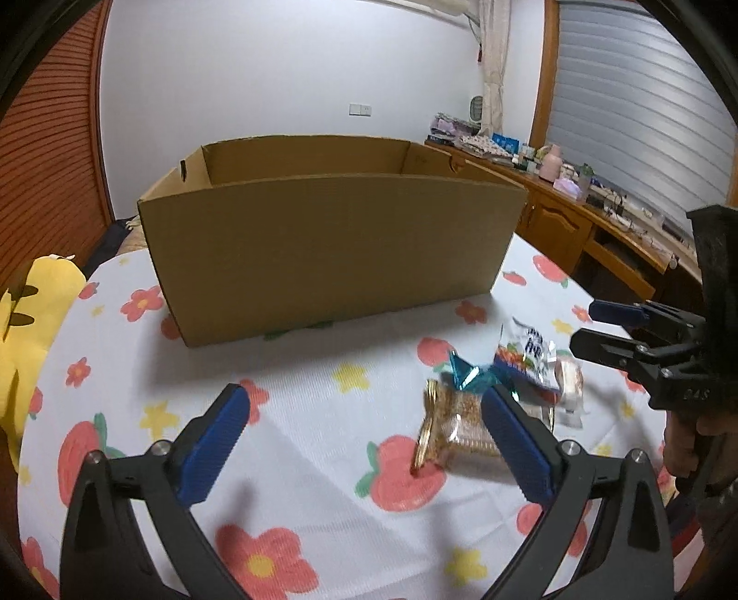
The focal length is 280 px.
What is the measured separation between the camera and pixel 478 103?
5.802 feet

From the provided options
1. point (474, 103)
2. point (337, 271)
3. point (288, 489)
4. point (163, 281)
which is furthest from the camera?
point (474, 103)

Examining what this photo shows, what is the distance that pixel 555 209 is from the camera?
1.13 meters

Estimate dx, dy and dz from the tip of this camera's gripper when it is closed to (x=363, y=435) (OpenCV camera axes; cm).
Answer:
(-0.2, 4.3, 2.8)

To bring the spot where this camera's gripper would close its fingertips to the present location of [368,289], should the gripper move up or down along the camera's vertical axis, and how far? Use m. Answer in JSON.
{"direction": "up", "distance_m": 0.048}

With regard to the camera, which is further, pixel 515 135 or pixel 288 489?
pixel 515 135

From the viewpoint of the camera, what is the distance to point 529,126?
1.45 m

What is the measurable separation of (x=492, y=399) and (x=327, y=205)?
134mm

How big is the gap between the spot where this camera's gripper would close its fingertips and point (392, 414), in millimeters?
56

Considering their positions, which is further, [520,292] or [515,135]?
[515,135]

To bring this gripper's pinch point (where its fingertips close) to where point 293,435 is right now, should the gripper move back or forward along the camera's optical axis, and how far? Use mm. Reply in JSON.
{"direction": "forward", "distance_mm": 21}

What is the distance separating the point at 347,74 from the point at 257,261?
2049 mm

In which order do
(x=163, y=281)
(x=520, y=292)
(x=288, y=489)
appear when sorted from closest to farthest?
1. (x=288, y=489)
2. (x=163, y=281)
3. (x=520, y=292)

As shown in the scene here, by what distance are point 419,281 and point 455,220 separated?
60 millimetres

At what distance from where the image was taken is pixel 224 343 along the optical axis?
7.87 inches

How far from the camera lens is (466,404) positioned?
0.517 feet

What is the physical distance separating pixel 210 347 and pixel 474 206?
0.764ft

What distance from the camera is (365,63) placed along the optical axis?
1.45 meters

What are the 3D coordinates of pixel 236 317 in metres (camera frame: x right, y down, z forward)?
(-0.094, 0.008, 0.189)

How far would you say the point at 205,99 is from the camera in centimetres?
124.0

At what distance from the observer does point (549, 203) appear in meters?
1.15

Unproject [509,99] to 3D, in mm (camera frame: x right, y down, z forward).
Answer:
(1067, -1532, 1487)

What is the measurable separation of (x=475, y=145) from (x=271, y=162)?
1.72 m

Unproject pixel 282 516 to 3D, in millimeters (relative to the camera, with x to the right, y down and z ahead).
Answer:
(-44, 109, 113)

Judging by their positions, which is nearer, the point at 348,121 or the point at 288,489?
the point at 288,489

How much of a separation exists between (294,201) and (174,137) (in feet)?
6.55

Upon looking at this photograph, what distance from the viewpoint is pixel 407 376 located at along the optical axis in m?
0.20
